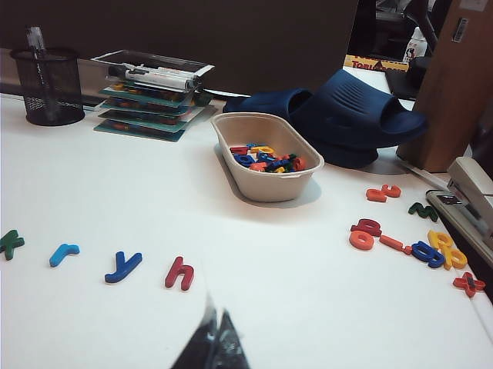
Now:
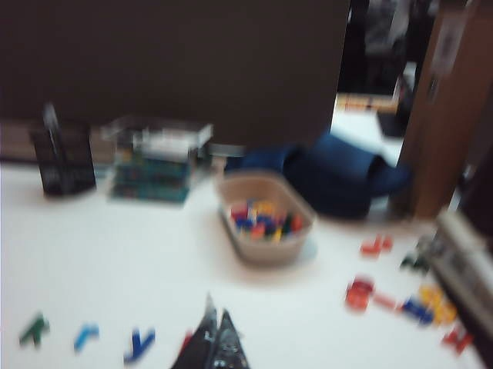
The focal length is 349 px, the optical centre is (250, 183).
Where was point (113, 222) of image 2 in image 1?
[101, 151]
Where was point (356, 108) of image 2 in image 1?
[364, 67]
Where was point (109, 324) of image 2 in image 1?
[91, 245]
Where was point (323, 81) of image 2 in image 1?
[338, 20]
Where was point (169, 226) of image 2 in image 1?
[161, 159]
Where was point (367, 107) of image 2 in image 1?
[375, 68]
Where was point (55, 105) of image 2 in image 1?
[43, 31]
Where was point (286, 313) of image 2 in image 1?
[286, 247]
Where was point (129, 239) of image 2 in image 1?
[117, 168]
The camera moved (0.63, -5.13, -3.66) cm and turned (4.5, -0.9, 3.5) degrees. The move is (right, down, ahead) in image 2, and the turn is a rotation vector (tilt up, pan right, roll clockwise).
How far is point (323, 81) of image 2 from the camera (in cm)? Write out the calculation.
Same point in image 1: (338, 20)
Lens distortion: small
Corrected for the turn = (338, 20) rotated by (-4.5, 0.9, -3.5) degrees = (332, 47)
Disparity in y = 47 - 81 = -34 px
Pixels from centre = 47 - 183 = -136 px
Depth = (focal length * move down - pixels from centre * move ahead) / disparity = (349 * (-5.13) - (-136) * (-3.66)) / (-34) = (-1790.37 - 497.76) / (-34) = -2288.13 / (-34) = 67.3 cm
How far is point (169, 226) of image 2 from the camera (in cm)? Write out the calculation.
Same point in image 1: (161, 159)
Lens distortion: small
Corrected for the turn = (161, 159) rotated by (-4.5, 0.9, -3.5) degrees = (167, 192)
Disparity in y = 192 - 226 = -34 px
Pixels from centre = 192 - 183 = 9 px
Depth = (focal length * move down - pixels from centre * move ahead) / disparity = (349 * (-5.13) - 9 * (-3.66)) / (-34) = (-1790.37 - (-32.94)) / (-34) = -1757.43 / (-34) = 51.7 cm
